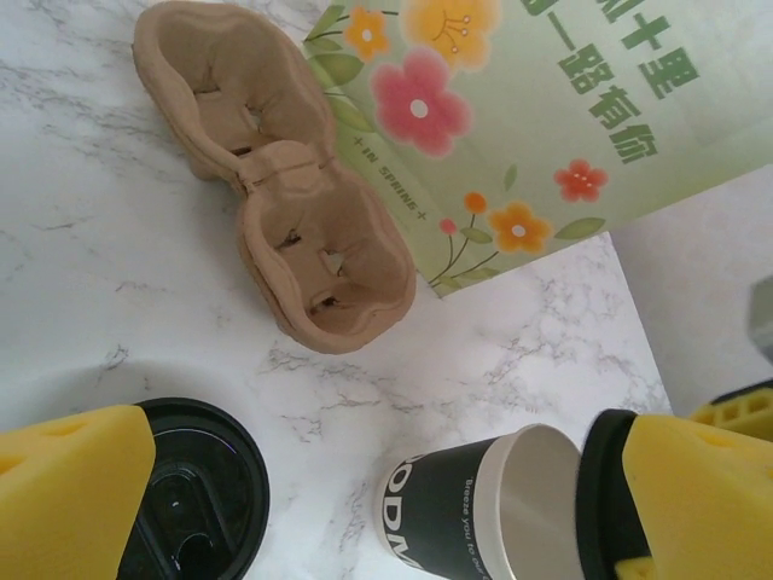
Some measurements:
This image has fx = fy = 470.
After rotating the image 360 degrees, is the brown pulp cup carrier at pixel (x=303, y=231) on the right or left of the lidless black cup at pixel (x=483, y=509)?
left
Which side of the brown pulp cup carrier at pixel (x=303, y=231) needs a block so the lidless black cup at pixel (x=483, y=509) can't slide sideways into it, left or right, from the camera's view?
right
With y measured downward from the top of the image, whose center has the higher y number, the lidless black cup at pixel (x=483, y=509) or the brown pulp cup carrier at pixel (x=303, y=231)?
the lidless black cup
